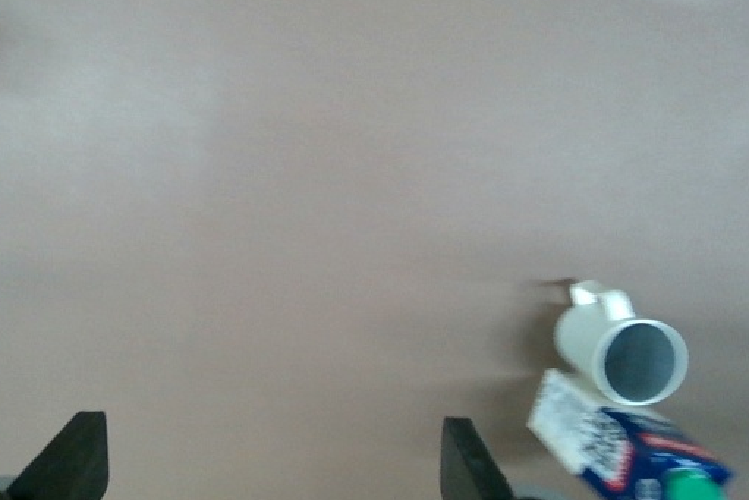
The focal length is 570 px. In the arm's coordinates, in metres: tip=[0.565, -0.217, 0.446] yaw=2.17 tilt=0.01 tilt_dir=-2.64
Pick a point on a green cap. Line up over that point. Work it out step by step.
Green cap: at (695, 494)
Spot straight below the gripper: (301, 258)
Gap right in the image ~ 0.296 m
Gap up in the image ~ -0.159 m
Image right, in the arm's axes = (cos(yaw), sin(yaw)) = (cos(2.17), sin(2.17)) = (-0.564, 0.826)
Image up, in the arm's axes = (-sin(yaw), cos(yaw)) = (-0.826, -0.564)
Move = gap right * image right + gap up * image up = 0.296 * (-0.564, 0.826) + (-0.159) * (-0.826, -0.564) = (-0.036, 0.334) m
New position = tip + move = (0.565, -0.217) + (-0.036, 0.334) = (0.529, 0.117) m
Length of the move = sqrt((-0.036)**2 + 0.334**2) = 0.336 m
Already lined up (within 0.02 m)? 0.336 >= 0.02, so no
